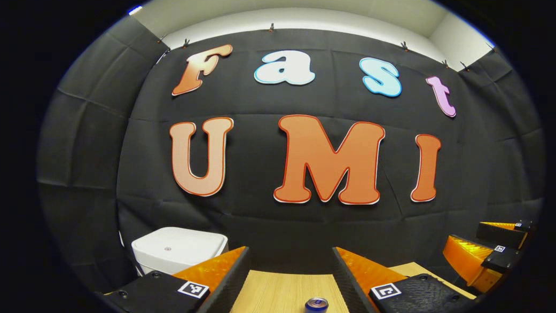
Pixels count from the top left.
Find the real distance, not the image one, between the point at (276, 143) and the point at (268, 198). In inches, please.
9.1

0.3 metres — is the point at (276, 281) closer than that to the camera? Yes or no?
no

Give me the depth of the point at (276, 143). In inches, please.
24.7

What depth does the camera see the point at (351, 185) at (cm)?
55.9

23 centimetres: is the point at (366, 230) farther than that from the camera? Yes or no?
yes

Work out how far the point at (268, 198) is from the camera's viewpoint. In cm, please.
61.4

